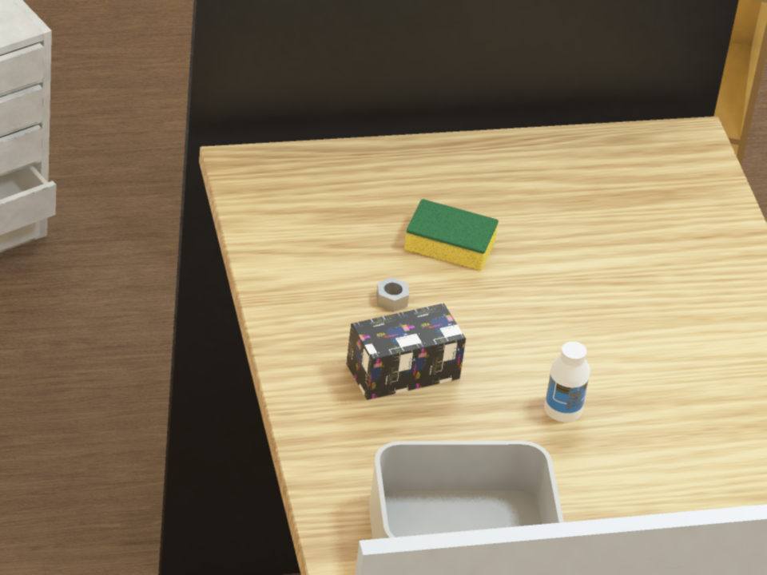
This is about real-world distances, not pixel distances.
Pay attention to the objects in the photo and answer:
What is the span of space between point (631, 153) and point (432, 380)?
0.560 metres

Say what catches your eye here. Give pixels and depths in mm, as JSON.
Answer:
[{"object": "bottle", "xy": [567, 383], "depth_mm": 3560}, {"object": "box", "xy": [405, 350], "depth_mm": 3568}]

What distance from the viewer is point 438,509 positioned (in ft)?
11.376

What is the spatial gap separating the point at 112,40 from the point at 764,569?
8.925 feet

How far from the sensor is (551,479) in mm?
3413

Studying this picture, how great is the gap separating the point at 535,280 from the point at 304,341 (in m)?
0.330

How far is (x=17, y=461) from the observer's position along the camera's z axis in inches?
186.57

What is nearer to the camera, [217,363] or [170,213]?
[217,363]

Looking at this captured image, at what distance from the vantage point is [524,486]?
11.473ft

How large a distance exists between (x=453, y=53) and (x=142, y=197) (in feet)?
4.596

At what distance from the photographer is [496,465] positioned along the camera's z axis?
347.1cm

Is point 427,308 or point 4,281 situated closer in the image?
point 427,308

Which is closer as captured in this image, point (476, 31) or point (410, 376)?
point (410, 376)

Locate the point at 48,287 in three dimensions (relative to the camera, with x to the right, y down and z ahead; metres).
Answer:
(-0.578, -0.001, 5.054)

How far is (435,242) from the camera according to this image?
3.789 m

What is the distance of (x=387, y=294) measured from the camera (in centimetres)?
371.7

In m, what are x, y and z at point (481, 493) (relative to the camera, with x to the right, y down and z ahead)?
(0.117, 0.246, 3.494)

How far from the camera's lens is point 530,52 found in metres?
3.990
